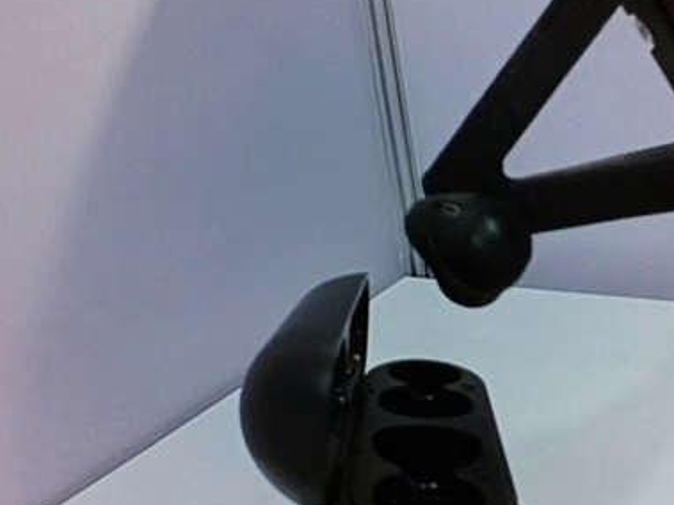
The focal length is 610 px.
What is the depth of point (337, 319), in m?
0.092
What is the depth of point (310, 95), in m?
0.758
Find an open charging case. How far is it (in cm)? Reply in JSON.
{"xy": [424, 486], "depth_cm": 7.6}
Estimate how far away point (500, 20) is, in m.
0.767
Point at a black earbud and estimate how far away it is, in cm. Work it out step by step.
Pixel: (470, 253)
Endpoints: (442, 194), (504, 289)
Apparent size = √((504 − 442)² + (289 − 194)²) = 113 px
True size ≈ 2.0 cm
Depth = focal length × true size ÷ apparent size = 610 × 2.0 ÷ 113 = 10.8 cm
